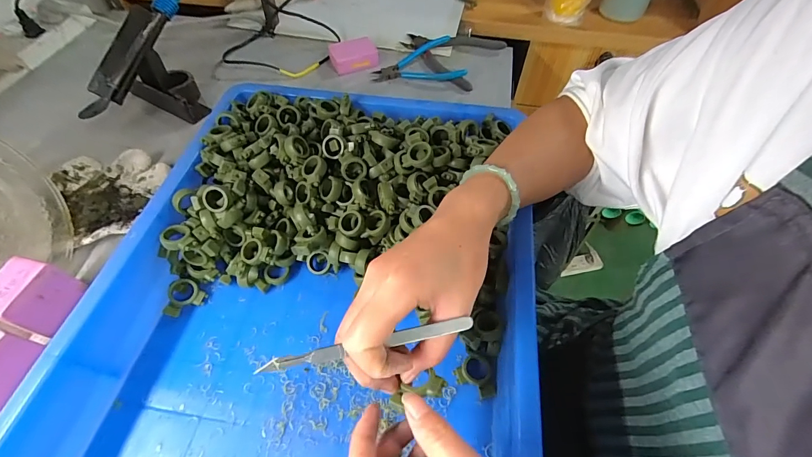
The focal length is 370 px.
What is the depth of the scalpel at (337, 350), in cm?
23.5
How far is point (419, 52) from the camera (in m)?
0.607
